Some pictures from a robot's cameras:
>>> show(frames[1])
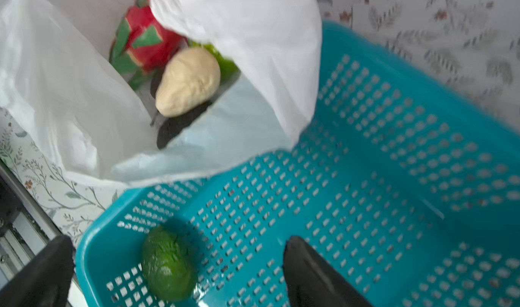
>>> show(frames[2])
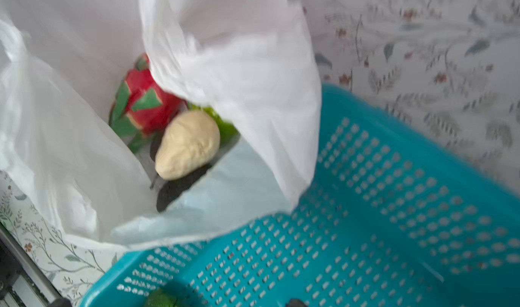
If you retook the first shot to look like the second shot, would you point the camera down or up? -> Up
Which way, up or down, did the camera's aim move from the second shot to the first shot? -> Down
